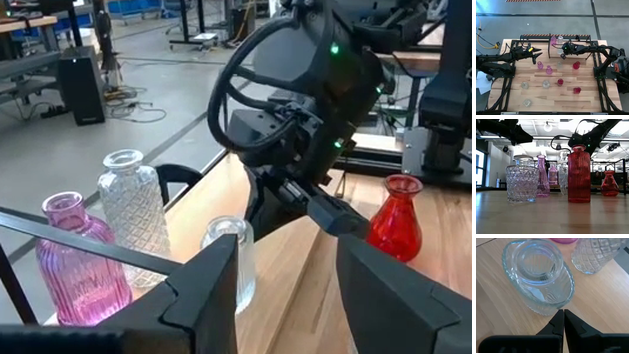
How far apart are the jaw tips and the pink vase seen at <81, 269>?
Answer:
24.6 cm
